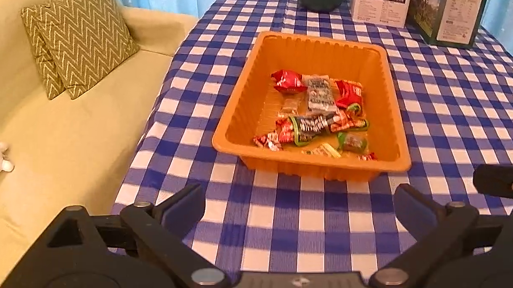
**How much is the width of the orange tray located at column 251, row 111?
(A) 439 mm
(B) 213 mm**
B

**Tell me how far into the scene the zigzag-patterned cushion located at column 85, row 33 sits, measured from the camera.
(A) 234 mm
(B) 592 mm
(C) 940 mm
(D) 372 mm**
C

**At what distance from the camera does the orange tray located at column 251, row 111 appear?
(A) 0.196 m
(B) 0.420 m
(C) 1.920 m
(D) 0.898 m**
B

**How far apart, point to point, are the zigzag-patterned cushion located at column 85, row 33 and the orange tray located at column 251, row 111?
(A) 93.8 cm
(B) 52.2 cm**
A

